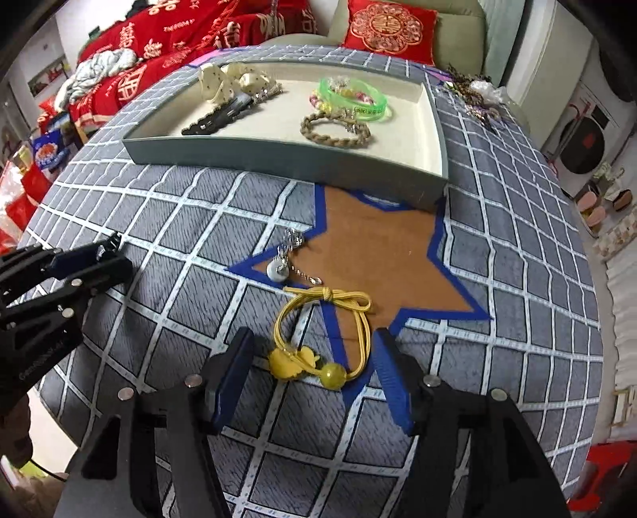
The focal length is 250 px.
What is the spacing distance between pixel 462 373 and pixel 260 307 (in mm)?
125

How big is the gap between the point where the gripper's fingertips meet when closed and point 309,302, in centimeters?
2.1

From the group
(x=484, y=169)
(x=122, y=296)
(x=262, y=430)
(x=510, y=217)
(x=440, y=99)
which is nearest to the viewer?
(x=262, y=430)

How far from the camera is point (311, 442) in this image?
0.102 metres

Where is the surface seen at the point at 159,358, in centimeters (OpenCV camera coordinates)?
(-8.9, 5.0, 11.7)

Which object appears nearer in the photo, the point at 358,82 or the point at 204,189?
the point at 204,189

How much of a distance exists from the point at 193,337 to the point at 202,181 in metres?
0.123

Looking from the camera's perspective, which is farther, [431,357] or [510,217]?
[510,217]

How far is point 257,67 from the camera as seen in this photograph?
0.251m

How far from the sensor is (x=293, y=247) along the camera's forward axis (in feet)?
0.488

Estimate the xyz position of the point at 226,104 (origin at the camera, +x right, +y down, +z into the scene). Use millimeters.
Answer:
(-92, -181, 207)

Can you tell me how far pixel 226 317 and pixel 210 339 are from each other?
0.016 meters

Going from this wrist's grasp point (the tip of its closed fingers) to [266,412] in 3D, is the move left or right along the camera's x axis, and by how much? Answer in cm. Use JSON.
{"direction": "left", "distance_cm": 2.4}

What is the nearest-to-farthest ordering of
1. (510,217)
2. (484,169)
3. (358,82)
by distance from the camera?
1. (510,217)
2. (484,169)
3. (358,82)

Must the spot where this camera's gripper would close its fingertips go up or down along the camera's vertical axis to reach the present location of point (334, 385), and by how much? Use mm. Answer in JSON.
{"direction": "down", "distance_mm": 19}

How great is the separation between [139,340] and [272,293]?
0.300 feet

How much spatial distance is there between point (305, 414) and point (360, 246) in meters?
0.102

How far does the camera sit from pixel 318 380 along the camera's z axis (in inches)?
4.59

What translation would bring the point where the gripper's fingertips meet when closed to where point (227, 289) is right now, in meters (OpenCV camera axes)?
(-0.050, -0.027, 0.008)

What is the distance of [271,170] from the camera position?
0.171m

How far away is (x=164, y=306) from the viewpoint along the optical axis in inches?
5.16

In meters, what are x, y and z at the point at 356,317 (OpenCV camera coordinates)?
(0.024, 0.025, 0.130)

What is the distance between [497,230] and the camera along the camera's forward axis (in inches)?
6.32

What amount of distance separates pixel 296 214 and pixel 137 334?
13.2 cm

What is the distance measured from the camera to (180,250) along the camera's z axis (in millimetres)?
148

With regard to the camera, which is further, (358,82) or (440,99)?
(440,99)

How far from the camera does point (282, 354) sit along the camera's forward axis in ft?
0.393
